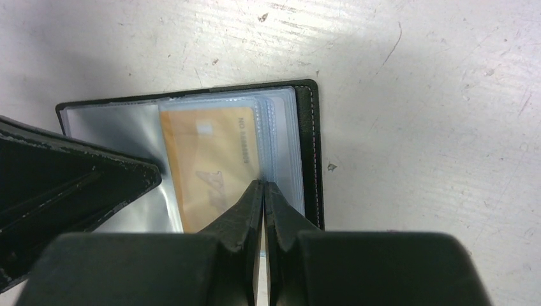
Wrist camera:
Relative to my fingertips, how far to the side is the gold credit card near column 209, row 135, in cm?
left by 3 cm

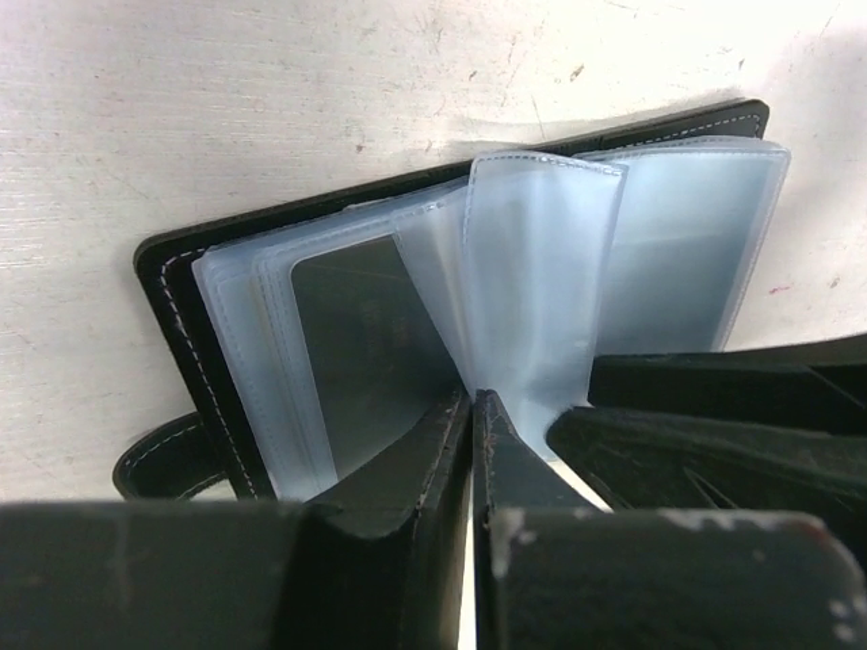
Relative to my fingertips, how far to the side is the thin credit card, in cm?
left by 2 cm

